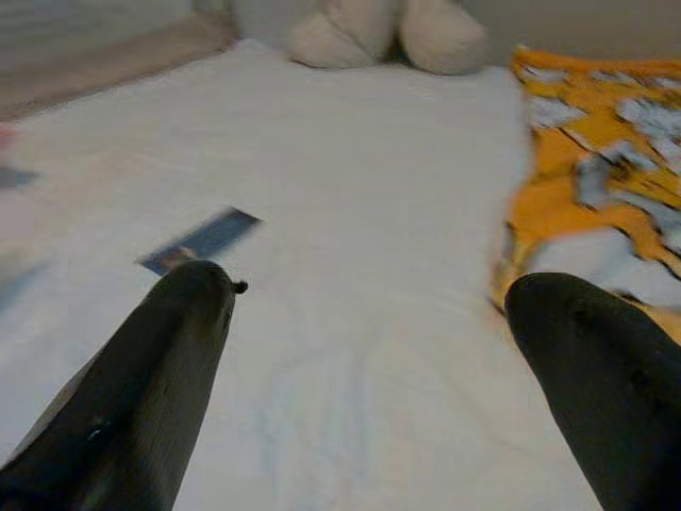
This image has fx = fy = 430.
- the spot at (574, 393) depth (from camera) (metres): 0.080
- the spot at (280, 76) distance from lens (metres): 0.923
- the spot at (464, 412) distance from lens (metres): 0.281
